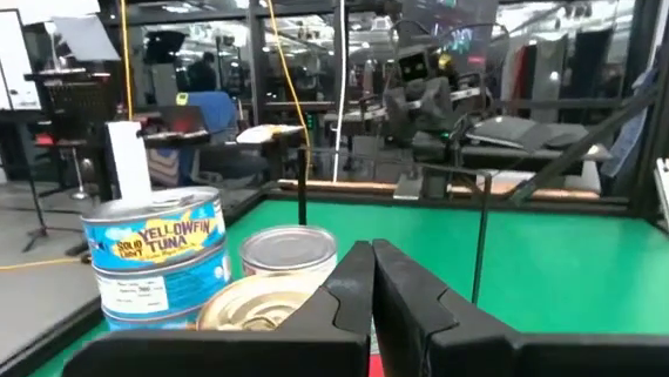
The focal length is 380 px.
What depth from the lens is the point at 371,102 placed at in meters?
0.596

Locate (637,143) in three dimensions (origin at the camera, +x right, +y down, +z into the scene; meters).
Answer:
(0.559, -0.082, 0.686)

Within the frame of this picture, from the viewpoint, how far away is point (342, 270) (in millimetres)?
80

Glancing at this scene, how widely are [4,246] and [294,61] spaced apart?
7.890 ft

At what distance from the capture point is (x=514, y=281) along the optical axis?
47.8 centimetres

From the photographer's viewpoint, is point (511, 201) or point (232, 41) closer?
point (511, 201)

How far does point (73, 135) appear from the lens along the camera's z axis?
7.828 ft

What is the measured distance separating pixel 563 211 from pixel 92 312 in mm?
766

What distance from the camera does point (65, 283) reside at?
6.930ft

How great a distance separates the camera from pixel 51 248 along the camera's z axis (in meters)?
2.503

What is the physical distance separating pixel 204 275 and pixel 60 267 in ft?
8.505

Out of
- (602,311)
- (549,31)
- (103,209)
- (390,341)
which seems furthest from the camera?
(549,31)

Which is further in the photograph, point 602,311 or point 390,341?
point 602,311

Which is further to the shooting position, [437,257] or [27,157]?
[27,157]

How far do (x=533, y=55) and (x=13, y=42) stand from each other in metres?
3.757

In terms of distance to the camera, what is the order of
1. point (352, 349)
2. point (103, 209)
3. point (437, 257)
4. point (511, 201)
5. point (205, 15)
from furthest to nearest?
point (205, 15)
point (511, 201)
point (437, 257)
point (103, 209)
point (352, 349)

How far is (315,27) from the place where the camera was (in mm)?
2877

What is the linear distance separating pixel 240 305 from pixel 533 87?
3067 mm

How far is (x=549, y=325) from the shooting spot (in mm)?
391

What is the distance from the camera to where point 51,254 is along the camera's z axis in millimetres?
2429

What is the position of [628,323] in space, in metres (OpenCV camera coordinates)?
(0.311, 0.143, 0.394)

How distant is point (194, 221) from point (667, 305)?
50.3 cm

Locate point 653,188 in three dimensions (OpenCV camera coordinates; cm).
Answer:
(56.0, 0.0, 65.4)
